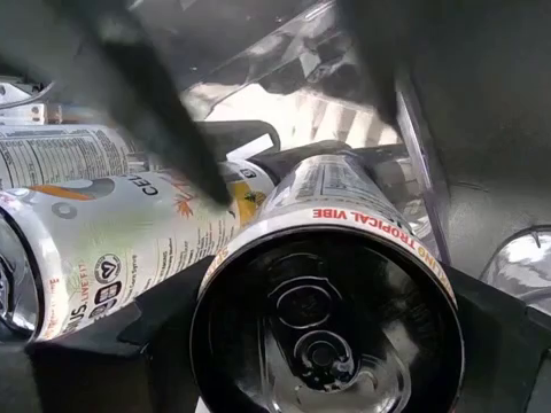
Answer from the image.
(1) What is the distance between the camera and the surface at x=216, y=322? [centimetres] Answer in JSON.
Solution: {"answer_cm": 7.5}
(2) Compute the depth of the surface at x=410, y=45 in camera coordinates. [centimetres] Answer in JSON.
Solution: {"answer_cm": 19.2}
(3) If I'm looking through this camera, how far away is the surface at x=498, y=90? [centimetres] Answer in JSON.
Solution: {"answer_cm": 17.7}
